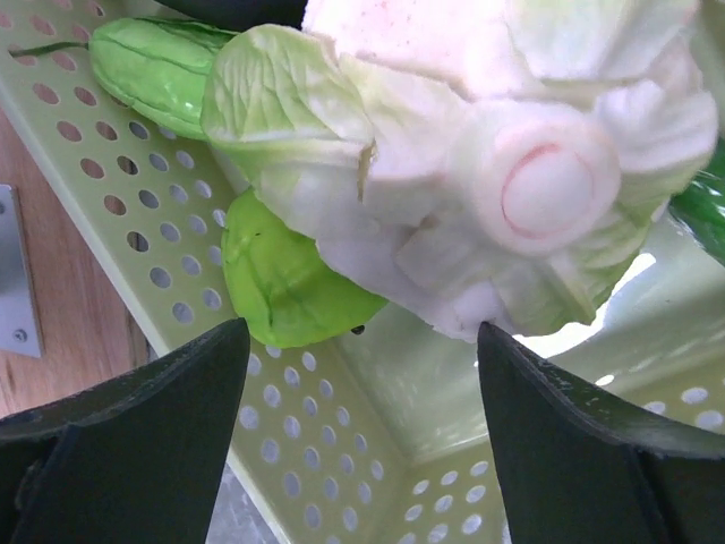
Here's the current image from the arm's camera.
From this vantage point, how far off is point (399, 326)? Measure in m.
Roughly 0.225 m from the viewpoint.
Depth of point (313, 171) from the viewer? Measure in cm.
The depth is 12.1 cm.
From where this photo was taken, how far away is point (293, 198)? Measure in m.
0.128 m or so.
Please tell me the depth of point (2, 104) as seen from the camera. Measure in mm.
Depth: 163 mm.
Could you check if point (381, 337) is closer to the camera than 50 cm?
Yes
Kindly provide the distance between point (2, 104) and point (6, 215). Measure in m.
roughly 0.133 m
